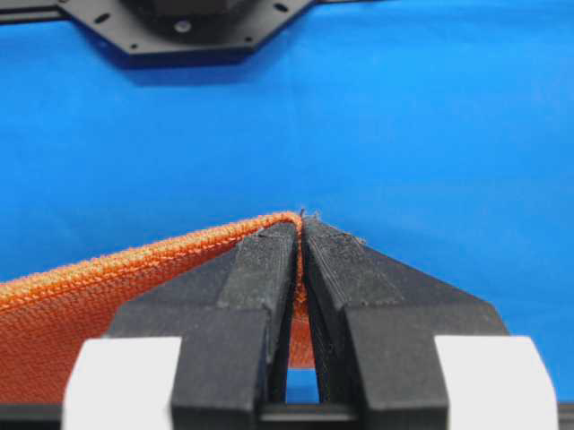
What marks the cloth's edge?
A raised, stitched border

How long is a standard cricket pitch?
22 yards, about 20 metres

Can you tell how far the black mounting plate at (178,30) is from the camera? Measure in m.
0.387

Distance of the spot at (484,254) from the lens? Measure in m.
0.314

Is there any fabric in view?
Yes, there is.

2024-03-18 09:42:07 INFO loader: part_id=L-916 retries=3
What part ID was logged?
The logged part ID is L-916.

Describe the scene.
A dark gripper with white parts is at the edge of an orange cloth lying on a bright blue surface. At the top, part of a dark metal plate with holes is visible.

